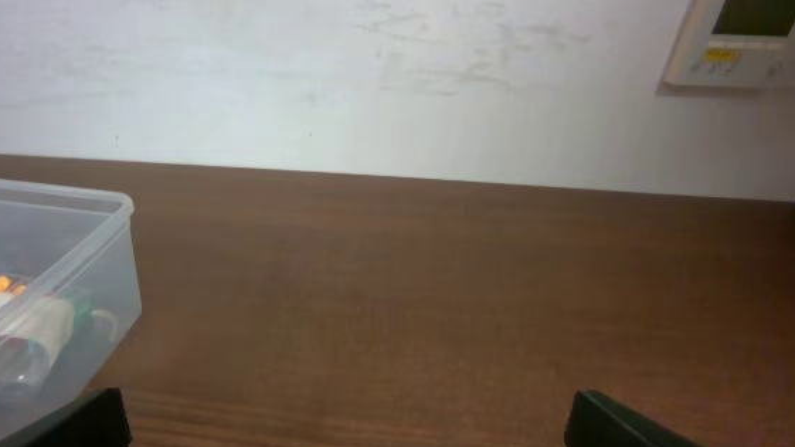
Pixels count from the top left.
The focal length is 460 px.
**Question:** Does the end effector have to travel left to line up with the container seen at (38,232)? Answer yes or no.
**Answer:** Yes.

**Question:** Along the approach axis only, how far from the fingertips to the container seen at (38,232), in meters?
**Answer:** ~0.259 meters.

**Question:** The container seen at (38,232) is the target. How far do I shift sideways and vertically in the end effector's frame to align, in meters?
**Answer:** Left by 0.242 meters / down by 0.072 meters.

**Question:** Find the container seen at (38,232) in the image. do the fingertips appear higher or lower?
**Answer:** Lower.

